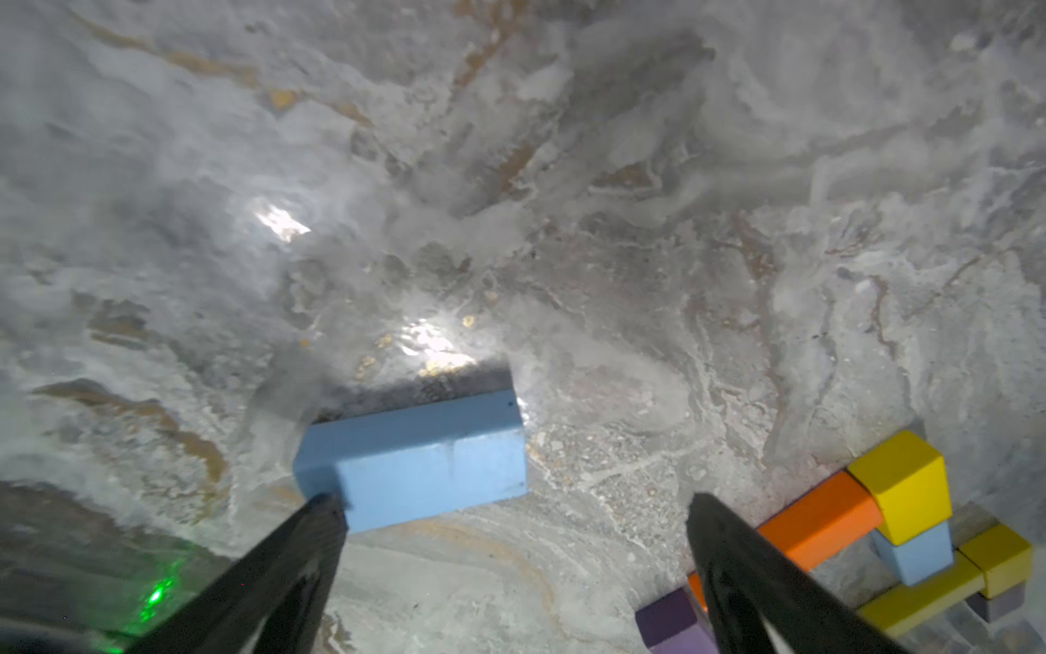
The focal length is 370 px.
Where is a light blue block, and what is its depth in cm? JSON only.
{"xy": [419, 461], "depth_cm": 10.1}
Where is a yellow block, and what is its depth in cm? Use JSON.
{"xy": [899, 471], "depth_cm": 15.9}
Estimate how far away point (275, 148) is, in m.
0.08
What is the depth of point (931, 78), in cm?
9.4
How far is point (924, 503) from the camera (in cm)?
16.9
